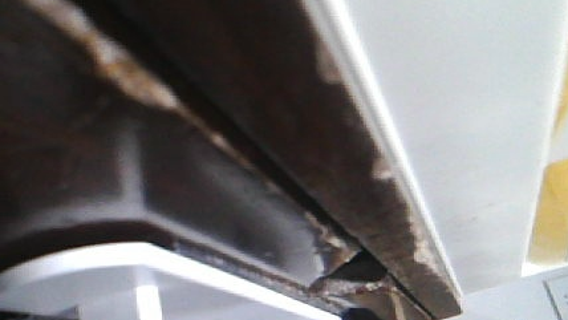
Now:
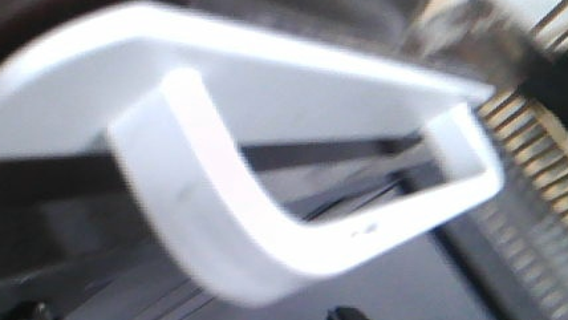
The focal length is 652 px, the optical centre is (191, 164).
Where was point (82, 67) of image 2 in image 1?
moved
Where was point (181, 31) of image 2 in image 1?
moved
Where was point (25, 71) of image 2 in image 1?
moved
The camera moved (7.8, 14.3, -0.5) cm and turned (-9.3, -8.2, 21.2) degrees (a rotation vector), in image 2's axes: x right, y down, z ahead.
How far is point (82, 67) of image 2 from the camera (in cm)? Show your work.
Same point in image 1: it moved, so can't triangulate
Estimated depth ≈ 7.1 cm
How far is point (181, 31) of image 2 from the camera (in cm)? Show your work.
Same point in image 1: it moved, so can't triangulate
Estimated depth ≈ 7.5 cm
